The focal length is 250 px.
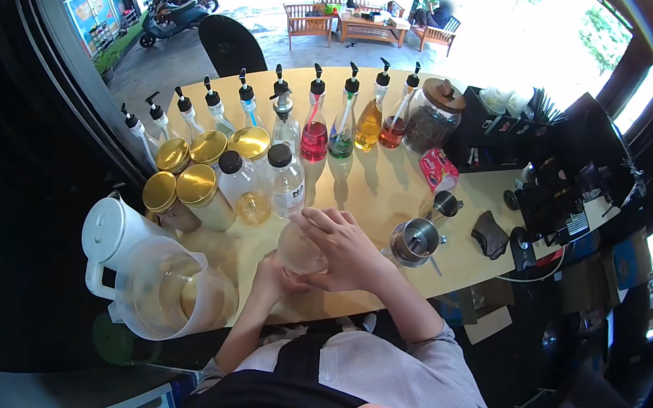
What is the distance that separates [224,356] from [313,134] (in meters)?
0.530

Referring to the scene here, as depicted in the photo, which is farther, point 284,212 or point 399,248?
point 284,212

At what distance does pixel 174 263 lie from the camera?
0.405 meters

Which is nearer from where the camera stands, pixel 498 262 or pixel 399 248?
pixel 399 248

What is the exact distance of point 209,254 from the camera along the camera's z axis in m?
0.521

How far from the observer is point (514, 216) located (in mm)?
644

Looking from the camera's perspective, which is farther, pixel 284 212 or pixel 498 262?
pixel 498 262

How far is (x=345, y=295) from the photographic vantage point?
1.709ft

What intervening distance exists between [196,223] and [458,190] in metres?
0.733

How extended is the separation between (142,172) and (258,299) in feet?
1.547

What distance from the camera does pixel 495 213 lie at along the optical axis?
63.5 cm

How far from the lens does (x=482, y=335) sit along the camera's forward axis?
1.105 m

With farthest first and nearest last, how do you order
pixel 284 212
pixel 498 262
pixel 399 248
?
pixel 498 262
pixel 284 212
pixel 399 248

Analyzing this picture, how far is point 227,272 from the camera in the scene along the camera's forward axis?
1.716 ft

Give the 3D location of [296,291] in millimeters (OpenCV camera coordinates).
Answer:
(-59, 171, 455)

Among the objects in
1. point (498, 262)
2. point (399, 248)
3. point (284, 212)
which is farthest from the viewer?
point (498, 262)

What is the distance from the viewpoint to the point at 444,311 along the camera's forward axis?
1.327 m

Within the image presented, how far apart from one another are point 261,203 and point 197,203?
185 mm

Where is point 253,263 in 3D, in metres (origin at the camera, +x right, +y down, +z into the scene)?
(-0.169, 0.137, 0.540)

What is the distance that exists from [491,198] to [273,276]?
685mm

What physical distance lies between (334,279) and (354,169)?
402 mm

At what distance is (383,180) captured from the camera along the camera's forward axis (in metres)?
0.660

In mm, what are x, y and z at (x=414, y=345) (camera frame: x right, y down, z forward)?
(166, 257, 376)
